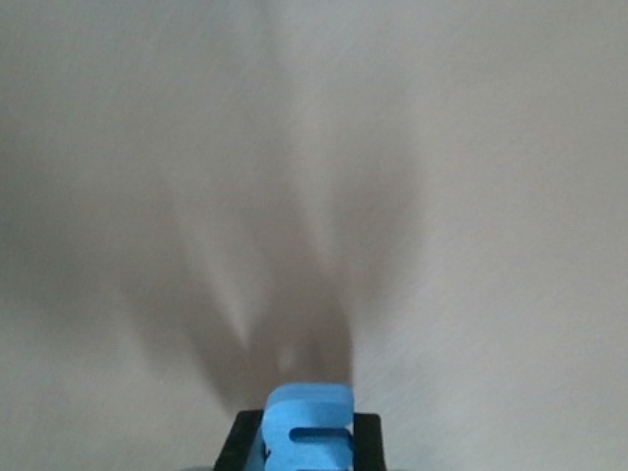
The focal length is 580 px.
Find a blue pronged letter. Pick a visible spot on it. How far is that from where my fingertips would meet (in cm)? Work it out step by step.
Where the fingertips would meet: at (307, 469), depth: about 16.4 cm
Blue pronged letter: at (309, 446), depth: about 14.3 cm
Forward = object depth - fingertip depth = 14.3 - 16.4 = -2.1 cm
Right of the fingertips: about 0.2 cm
Down from the fingertips: about -1.4 cm
Straight-line distance = sqrt(forward^2 + right^2 + down^2) = sqrt((-2.1)^2 + 0.2^2 + (-1.4)^2) = 2.5 cm
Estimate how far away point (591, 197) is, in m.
0.170
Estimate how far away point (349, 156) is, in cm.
15.9
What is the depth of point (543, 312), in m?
0.178
